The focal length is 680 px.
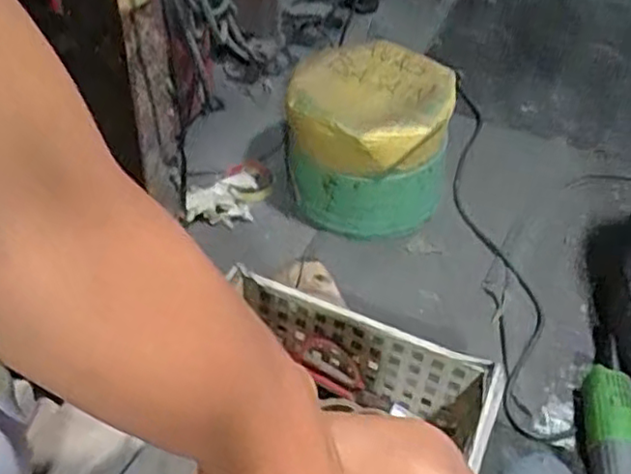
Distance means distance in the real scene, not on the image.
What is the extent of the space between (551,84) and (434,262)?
0.676m

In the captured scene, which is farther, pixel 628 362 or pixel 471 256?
pixel 471 256

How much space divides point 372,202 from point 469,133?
44.1 centimetres

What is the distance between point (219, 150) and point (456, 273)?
0.489 meters

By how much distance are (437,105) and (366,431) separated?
661mm

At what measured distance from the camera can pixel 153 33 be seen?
0.502 metres

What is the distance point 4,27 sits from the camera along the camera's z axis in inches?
7.78

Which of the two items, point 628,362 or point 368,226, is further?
point 368,226

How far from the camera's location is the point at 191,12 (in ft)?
3.194

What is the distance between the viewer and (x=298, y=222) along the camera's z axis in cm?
109.0

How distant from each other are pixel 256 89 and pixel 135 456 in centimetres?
99.8

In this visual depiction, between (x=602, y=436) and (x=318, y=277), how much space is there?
0.409 metres

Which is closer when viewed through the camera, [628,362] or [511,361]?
[628,362]

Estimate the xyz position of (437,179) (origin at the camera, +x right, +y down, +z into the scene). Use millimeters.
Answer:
(192, -91, 1059)

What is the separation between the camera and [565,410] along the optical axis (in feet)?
2.847

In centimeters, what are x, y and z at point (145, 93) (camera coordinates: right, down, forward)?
(-13.1, -11.1, 52.9)

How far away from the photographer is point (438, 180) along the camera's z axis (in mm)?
1061

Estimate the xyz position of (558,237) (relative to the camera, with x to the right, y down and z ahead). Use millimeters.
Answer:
(368, 1, 1010)

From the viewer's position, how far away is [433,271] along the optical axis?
3.350 ft

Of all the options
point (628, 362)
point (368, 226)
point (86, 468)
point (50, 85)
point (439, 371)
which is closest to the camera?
point (50, 85)

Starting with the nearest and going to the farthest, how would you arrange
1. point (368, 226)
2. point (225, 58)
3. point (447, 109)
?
point (447, 109) < point (368, 226) < point (225, 58)

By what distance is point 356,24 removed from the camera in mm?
1552

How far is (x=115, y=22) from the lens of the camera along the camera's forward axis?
0.464m
